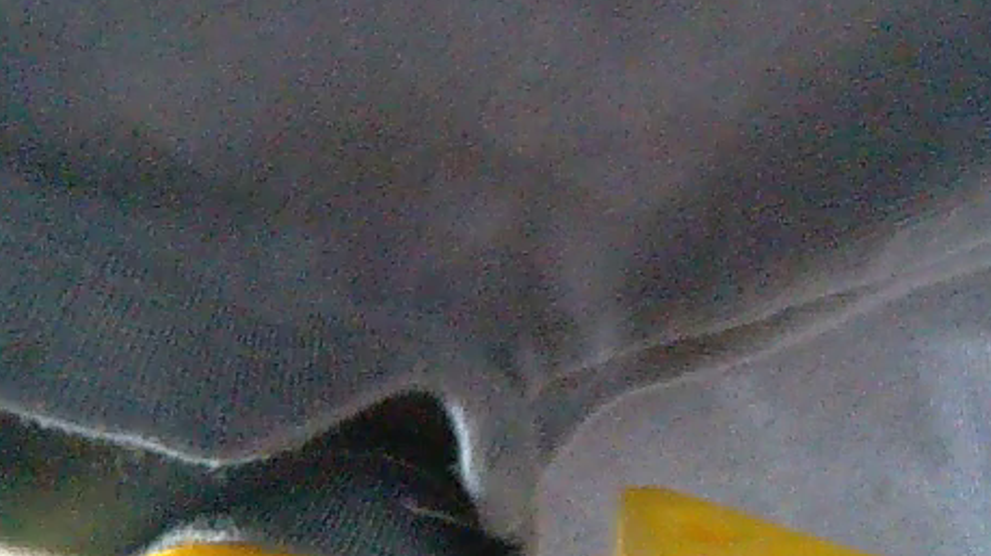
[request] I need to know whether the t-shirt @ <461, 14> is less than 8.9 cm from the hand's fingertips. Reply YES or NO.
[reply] YES
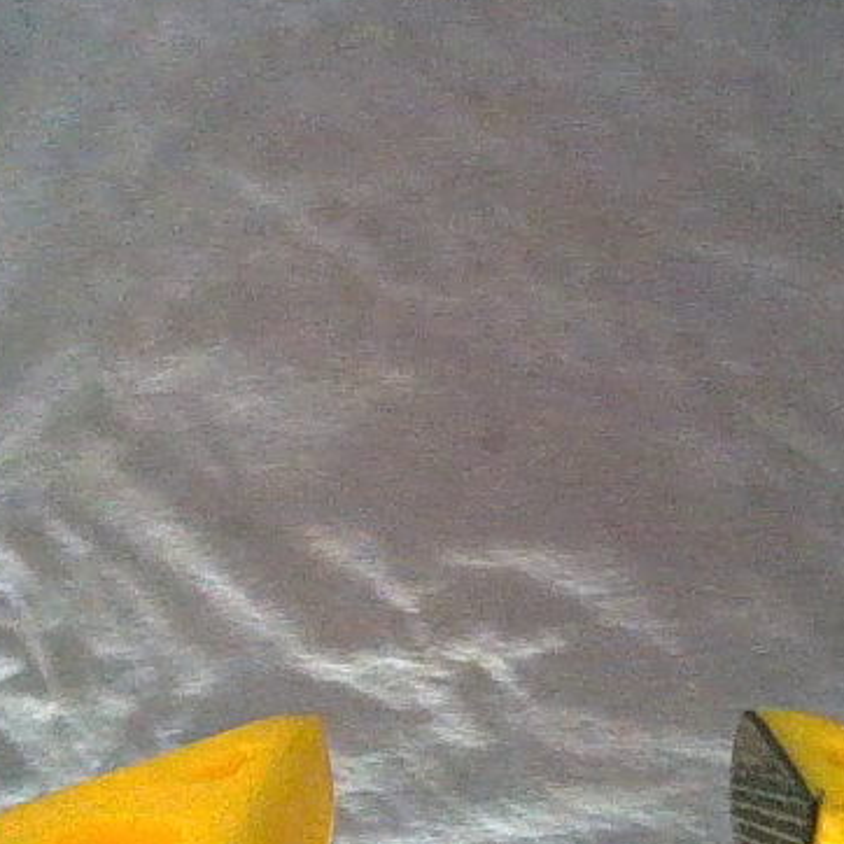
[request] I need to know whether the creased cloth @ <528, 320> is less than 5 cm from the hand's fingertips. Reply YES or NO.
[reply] NO
